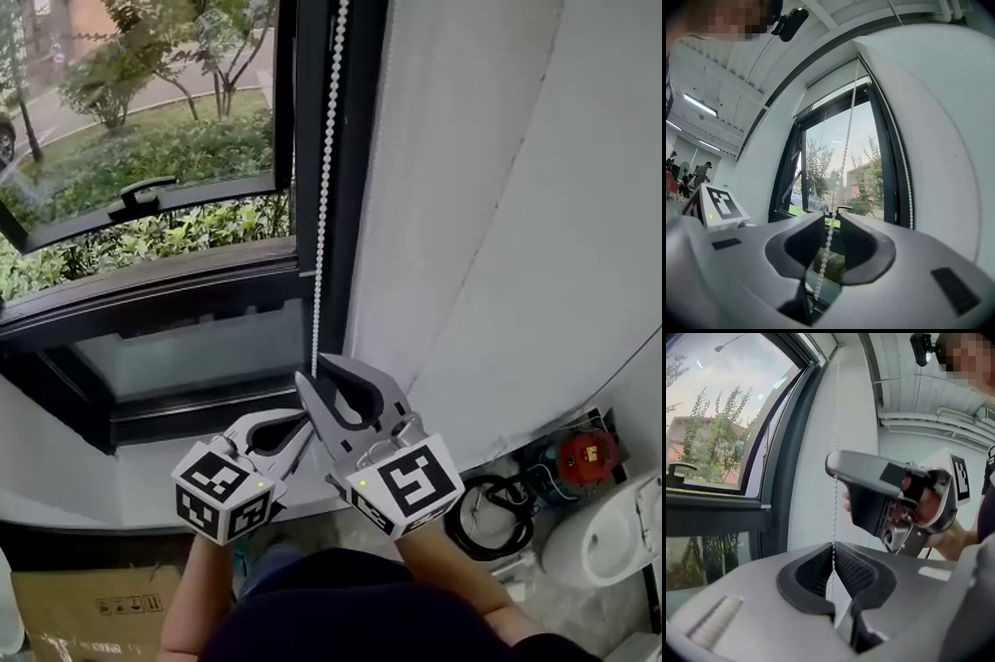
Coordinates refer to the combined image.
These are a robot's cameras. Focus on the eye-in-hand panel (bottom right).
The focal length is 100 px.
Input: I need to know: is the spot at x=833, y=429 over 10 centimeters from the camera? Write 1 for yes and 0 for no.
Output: 1
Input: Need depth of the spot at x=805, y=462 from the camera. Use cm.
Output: Approximately 28.4 centimeters
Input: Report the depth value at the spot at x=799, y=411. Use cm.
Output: Approximately 27.3 centimeters
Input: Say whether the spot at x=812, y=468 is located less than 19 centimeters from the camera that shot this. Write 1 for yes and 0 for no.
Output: 0
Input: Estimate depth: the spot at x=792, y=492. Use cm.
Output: Approximately 30.0 centimeters
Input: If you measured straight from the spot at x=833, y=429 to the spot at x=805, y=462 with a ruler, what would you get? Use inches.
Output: Approximately 5.0 inches
